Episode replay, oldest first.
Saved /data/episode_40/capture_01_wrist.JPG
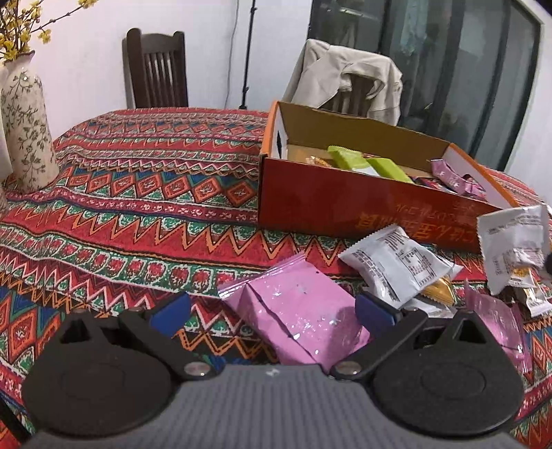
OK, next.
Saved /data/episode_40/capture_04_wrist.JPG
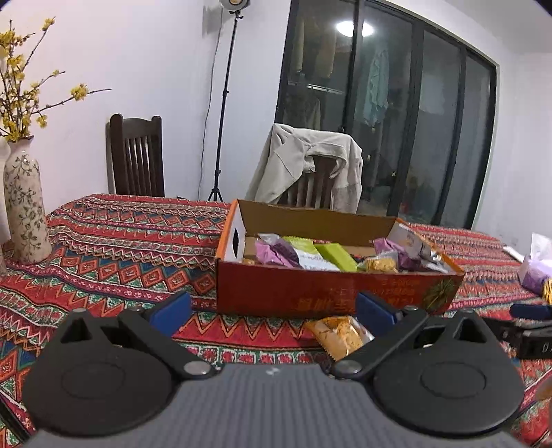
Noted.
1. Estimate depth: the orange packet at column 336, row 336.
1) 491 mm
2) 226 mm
2) 226 mm
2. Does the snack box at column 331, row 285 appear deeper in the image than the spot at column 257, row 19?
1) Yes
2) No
2) No
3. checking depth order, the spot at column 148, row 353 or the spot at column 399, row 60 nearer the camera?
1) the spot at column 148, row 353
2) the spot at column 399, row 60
1) the spot at column 148, row 353
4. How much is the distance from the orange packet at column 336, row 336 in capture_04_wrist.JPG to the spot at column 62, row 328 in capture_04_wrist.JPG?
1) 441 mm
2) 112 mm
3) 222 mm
3) 222 mm
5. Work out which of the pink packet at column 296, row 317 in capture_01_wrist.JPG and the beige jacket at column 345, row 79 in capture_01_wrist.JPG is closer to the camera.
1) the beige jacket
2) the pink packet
2) the pink packet
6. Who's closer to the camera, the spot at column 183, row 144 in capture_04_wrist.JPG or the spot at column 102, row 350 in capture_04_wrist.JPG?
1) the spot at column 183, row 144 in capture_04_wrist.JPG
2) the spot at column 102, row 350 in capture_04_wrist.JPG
2) the spot at column 102, row 350 in capture_04_wrist.JPG
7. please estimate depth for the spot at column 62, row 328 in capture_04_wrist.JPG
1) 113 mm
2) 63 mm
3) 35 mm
2) 63 mm
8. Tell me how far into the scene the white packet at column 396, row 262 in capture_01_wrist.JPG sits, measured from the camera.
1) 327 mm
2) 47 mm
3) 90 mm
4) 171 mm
4) 171 mm
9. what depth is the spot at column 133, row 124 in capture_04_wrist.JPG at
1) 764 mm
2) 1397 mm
1) 764 mm
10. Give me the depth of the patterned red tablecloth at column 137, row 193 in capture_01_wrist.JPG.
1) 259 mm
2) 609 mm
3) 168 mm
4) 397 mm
1) 259 mm
